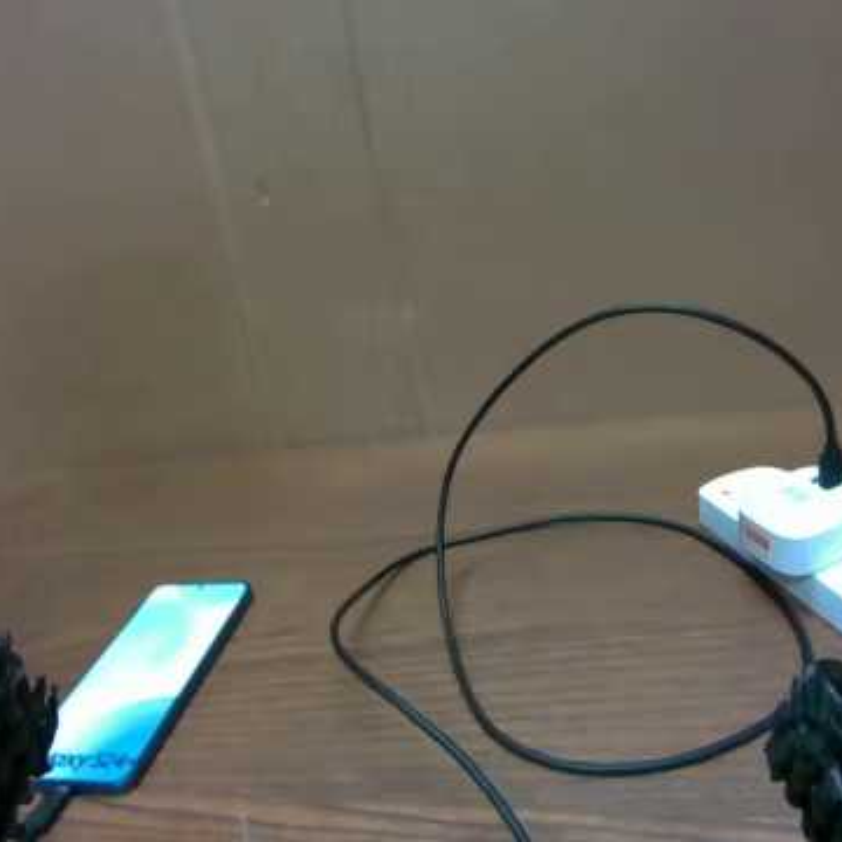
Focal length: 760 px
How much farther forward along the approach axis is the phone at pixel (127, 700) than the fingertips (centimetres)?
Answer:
Something like 24.5 cm.
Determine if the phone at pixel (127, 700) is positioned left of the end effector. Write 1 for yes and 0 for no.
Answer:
1
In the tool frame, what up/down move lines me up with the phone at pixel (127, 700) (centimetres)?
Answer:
The gripper should go 24.8 cm down.
